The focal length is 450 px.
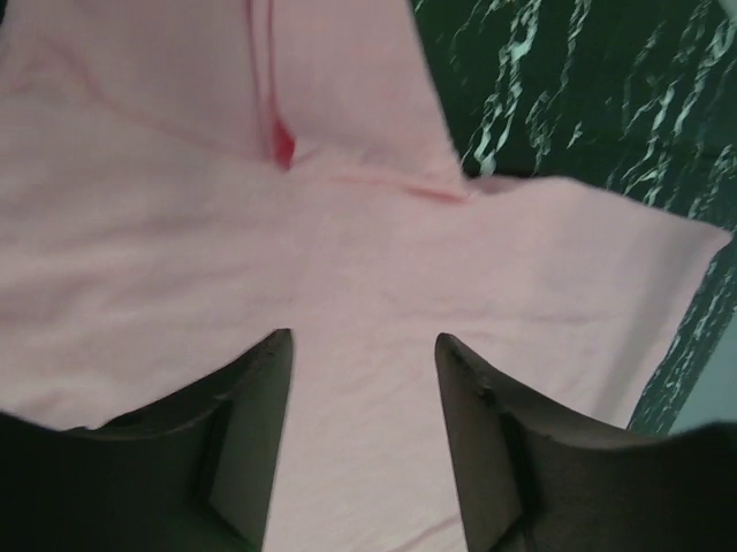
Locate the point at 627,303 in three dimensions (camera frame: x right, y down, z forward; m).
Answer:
(0.249, 0.022, 0.432)

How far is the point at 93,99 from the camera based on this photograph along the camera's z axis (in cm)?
15.6

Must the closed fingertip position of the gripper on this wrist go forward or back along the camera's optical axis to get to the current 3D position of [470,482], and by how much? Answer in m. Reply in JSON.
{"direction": "back", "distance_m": 0.055}

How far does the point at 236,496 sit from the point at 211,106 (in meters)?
0.150

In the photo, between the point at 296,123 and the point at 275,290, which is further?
the point at 275,290

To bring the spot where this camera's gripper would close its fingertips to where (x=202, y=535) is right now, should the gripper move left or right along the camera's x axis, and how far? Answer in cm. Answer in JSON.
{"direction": "left", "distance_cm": 2.5}

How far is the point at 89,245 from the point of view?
0.561 feet

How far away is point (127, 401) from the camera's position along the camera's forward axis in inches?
8.00

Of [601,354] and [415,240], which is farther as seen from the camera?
[601,354]

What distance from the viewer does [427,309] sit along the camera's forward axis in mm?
287

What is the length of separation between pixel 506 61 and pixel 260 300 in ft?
0.610

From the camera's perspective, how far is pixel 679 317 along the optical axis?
1.698 feet

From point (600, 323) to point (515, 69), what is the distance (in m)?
0.268

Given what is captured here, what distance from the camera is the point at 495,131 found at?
0.861ft

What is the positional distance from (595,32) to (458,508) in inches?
11.51

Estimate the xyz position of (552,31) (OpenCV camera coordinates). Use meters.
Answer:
(0.105, -0.143, 0.255)

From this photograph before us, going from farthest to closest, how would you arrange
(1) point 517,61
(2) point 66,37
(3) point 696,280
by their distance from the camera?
(3) point 696,280
(1) point 517,61
(2) point 66,37

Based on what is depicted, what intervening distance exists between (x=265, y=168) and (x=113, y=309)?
0.087 m

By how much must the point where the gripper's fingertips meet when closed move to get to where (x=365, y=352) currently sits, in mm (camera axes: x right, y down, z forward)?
(-1, 25, 123)

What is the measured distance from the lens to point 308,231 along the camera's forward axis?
0.725ft

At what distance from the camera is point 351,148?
215mm

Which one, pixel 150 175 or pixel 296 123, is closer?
pixel 150 175

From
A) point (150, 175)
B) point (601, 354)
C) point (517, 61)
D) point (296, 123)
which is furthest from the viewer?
point (601, 354)

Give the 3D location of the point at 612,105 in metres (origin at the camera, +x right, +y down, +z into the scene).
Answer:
(0.168, -0.122, 0.309)

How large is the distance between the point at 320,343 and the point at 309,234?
0.065m

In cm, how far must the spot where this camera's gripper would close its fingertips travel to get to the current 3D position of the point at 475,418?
6.5

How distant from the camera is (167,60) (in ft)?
0.538
